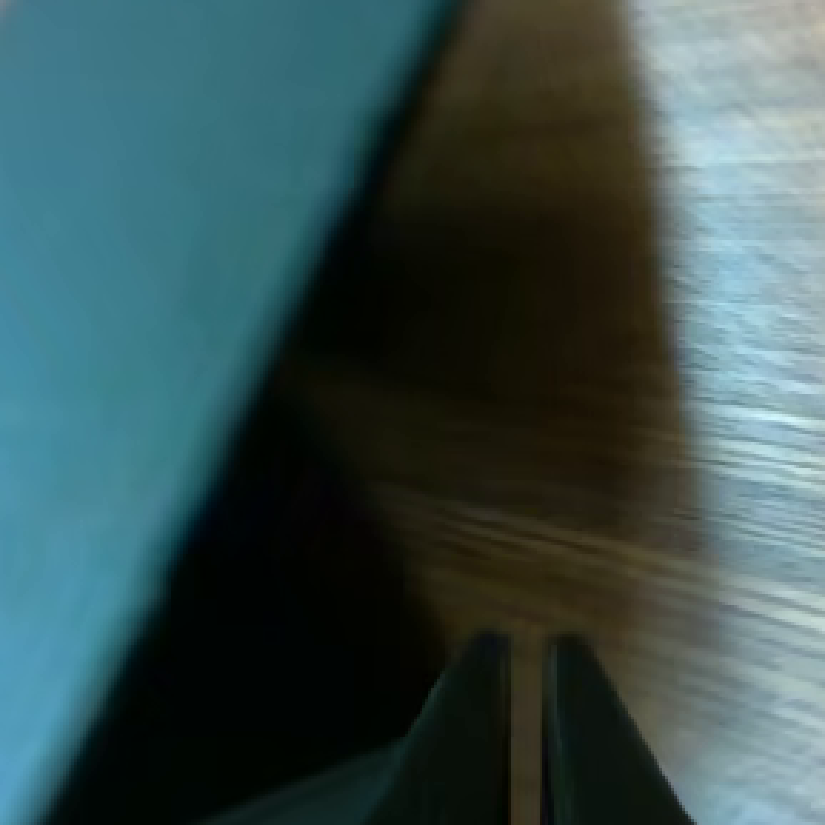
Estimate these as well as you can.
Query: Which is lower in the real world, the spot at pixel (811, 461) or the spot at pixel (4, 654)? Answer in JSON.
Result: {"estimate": "spot at pixel (811, 461)"}
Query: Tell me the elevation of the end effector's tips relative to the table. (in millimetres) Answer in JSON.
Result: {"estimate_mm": 49}
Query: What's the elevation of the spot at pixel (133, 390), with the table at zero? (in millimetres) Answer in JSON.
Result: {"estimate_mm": 55}
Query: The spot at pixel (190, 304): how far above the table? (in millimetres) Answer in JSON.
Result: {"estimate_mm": 49}
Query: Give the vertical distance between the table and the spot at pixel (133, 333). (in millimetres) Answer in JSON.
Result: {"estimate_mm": 52}
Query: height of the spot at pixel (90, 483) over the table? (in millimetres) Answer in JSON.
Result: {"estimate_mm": 62}
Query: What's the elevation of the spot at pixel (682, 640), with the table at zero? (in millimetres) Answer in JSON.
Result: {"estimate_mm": 0}
